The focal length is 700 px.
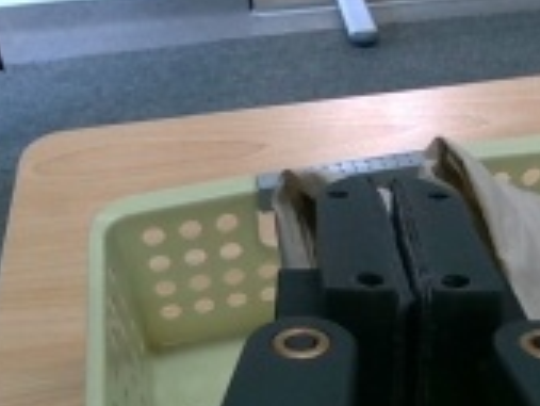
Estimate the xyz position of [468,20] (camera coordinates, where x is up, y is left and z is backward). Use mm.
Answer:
(476, -518, -1766)

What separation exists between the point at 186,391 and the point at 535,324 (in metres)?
0.253

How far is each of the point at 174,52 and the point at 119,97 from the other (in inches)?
8.39

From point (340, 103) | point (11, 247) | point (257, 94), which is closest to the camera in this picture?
point (11, 247)

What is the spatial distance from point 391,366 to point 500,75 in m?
1.629

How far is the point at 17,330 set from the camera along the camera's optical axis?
340 millimetres

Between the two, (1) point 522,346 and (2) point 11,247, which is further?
(2) point 11,247

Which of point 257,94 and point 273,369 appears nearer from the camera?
point 273,369

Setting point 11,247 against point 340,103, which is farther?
point 340,103

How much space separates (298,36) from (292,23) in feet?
0.213

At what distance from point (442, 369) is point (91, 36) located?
1799 mm

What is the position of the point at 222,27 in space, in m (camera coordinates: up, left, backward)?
(0.448, 0.119, -1.774)

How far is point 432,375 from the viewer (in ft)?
0.252

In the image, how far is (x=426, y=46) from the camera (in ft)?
5.526

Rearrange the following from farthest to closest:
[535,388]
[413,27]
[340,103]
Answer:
[413,27] > [340,103] > [535,388]

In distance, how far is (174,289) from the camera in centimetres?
30.4

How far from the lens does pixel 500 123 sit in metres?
0.435

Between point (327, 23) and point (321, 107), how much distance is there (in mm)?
1396

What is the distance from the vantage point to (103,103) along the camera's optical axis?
1577 mm

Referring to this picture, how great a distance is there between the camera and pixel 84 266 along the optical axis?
0.367 meters

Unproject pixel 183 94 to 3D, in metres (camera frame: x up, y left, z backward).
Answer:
(0.248, 0.192, -1.592)

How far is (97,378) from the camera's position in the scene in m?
0.222

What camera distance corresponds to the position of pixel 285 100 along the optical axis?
1554mm
